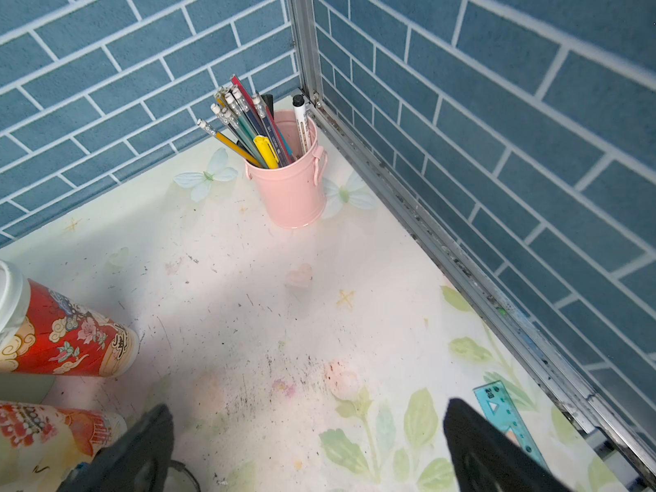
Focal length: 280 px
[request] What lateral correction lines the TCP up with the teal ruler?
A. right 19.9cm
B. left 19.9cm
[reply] A
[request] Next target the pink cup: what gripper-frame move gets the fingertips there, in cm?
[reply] Left 1.6cm, up 0.5cm, forward 28.0cm
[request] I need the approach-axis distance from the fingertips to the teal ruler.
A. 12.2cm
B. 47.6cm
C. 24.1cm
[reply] A
